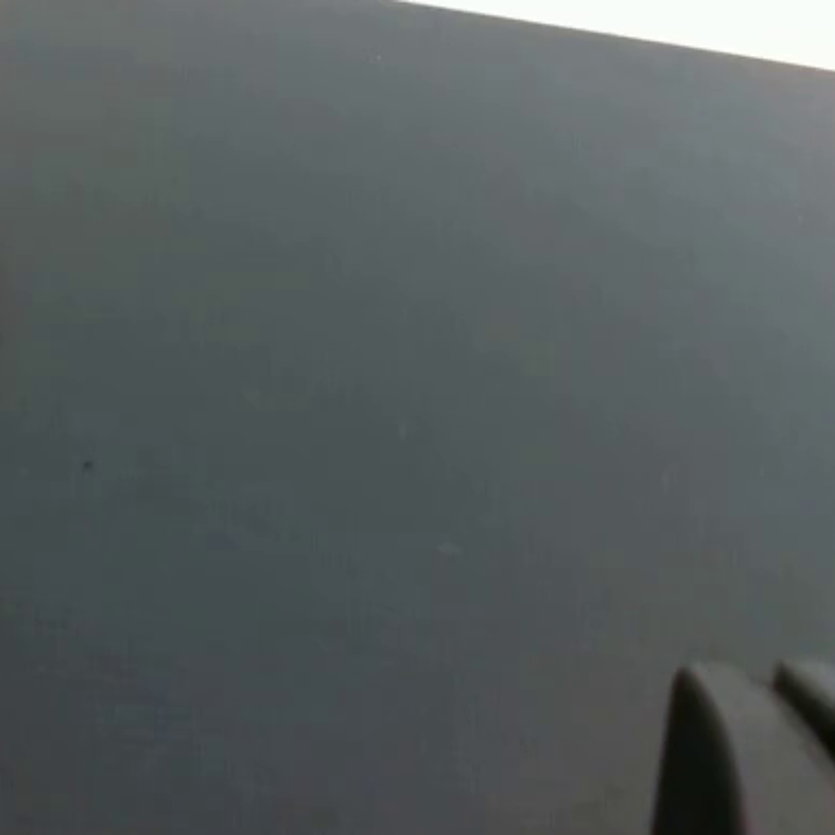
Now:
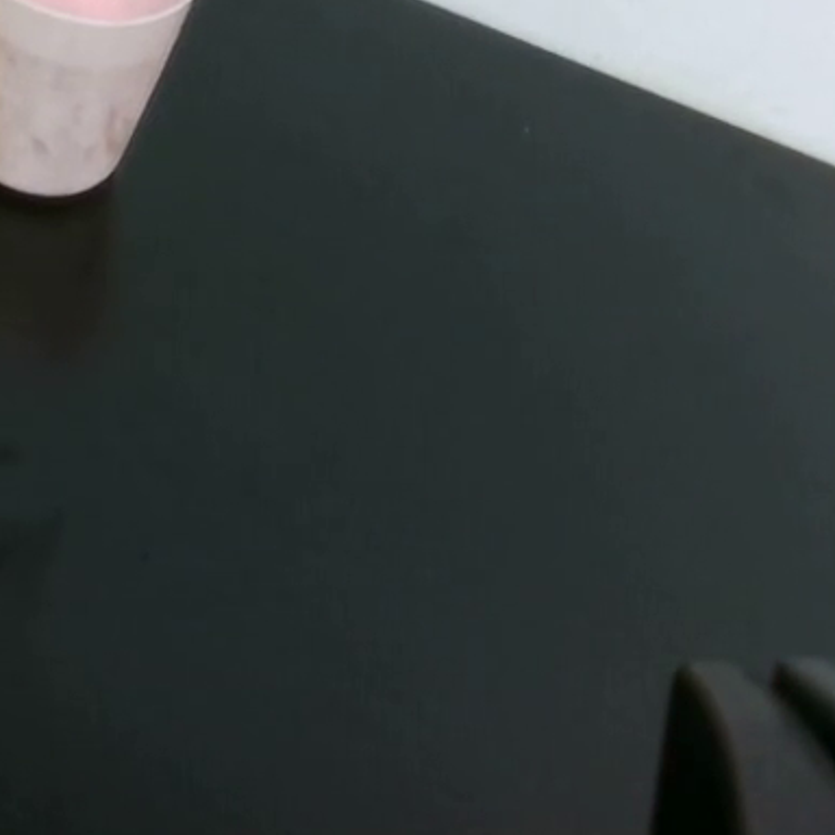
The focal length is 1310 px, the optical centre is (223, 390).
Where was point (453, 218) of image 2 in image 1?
[334, 131]
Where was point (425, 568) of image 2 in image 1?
[401, 423]
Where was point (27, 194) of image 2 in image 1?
out of view
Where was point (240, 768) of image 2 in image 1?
[252, 641]
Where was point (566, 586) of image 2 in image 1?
[557, 415]
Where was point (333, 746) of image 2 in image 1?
[352, 602]
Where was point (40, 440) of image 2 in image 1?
out of view
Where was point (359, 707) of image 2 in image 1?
[370, 560]
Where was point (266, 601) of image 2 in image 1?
[236, 479]
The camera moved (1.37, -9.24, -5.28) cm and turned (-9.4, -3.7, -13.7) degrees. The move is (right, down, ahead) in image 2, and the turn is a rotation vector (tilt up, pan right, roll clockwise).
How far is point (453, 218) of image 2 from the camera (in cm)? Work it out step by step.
In image 1: (334, 131)
Lens distortion: small
Corrected for the turn = (334, 131) rotated by (9.4, 3.7, 13.7) degrees = (514, -57)
Parallax in y = -57 - 218 = -275 px
Pixels from centre = -57 - 390 = -447 px
Depth = (focal length × move down - pixels from centre × move ahead) / parallax = (1310 × (-9.24) - (-447) × (-5.28)) / (-275) = (-12104.4 - 2360.16) / (-275) = -14464.56 / (-275) = 52.6 cm
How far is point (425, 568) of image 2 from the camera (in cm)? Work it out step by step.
In image 1: (401, 423)
Lens distortion: small
Corrected for the turn = (401, 423) rotated by (9.4, 3.7, 13.7) degrees = (502, 261)
Parallax in y = 261 - 568 = -307 px
Pixels from centre = 261 - 390 = -129 px
Depth = (focal length × move down - pixels from centre × move ahead) / parallax = (1310 × (-9.24) - (-129) × (-5.28)) / (-307) = (-12104.4 - 681.12) / (-307) = -12785.52 / (-307) = 41.6 cm
